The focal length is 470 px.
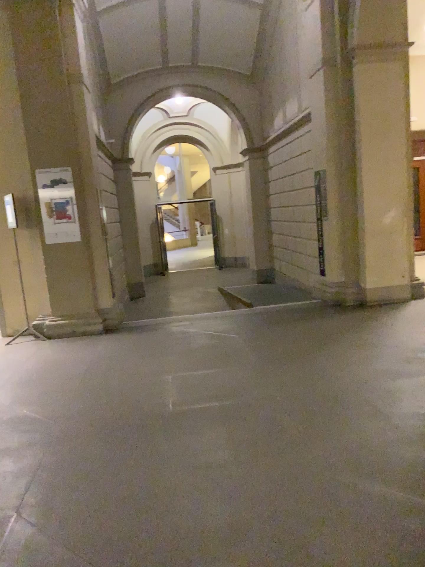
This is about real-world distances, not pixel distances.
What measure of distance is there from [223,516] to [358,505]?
632 mm

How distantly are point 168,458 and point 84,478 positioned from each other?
0.48 metres

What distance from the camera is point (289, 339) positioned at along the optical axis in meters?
4.90

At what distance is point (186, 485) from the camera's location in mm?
2475

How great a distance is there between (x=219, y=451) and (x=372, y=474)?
2.82 feet

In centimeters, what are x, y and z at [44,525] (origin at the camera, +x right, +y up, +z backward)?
(-80, -118, -225)

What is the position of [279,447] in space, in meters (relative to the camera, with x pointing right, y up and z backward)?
(0.40, -1.00, -2.76)

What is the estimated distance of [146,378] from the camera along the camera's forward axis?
410 centimetres

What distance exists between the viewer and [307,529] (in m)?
2.06

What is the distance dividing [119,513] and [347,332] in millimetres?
3329

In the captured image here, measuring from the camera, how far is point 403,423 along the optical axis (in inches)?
114

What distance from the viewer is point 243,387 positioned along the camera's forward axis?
12.2ft

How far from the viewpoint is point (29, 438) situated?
10.3ft

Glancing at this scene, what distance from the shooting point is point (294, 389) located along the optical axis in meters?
3.59

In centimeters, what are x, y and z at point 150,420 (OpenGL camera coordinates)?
(-42, -100, -326)

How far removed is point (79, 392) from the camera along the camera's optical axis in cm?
391
